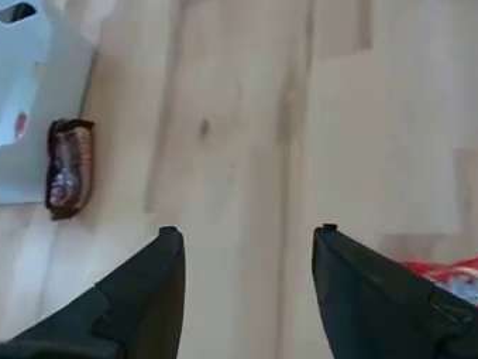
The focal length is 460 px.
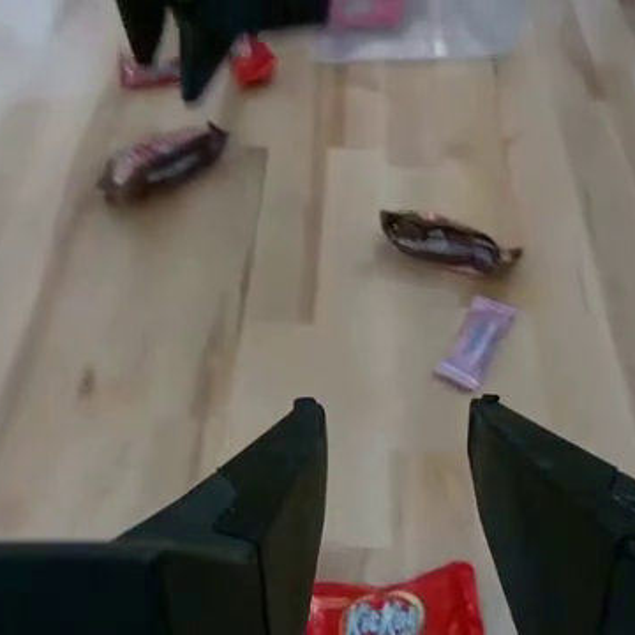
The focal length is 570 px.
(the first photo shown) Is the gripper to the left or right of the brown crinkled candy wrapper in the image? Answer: Right
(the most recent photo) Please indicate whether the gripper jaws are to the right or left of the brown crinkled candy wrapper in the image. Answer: Left
